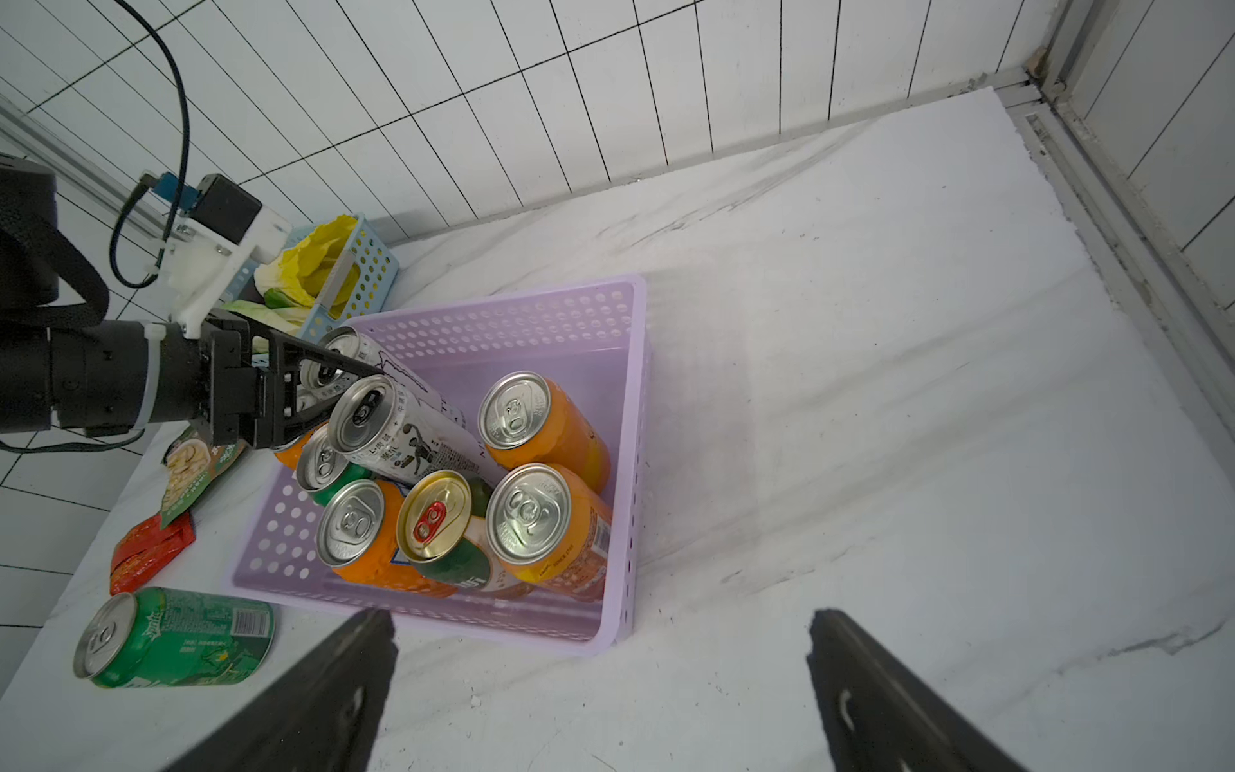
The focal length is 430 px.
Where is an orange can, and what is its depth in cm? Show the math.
Location: (550, 518)
Edges: (486, 521), (609, 538)
Apparent span = √((609 − 486)² + (538 − 521)²) = 124 px
True span ≈ 7.3 cm
Depth = focal length × true span ÷ apparent span = 430 × 7.3 ÷ 124 = 25.3 cm
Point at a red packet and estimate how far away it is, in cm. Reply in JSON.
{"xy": [148, 548], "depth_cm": 51.9}
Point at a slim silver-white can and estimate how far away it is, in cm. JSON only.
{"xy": [388, 432], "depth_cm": 28.1}
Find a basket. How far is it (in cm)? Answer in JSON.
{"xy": [572, 333], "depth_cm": 42.0}
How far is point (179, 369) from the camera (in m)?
0.253
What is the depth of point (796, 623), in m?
0.278
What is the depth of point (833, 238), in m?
0.404
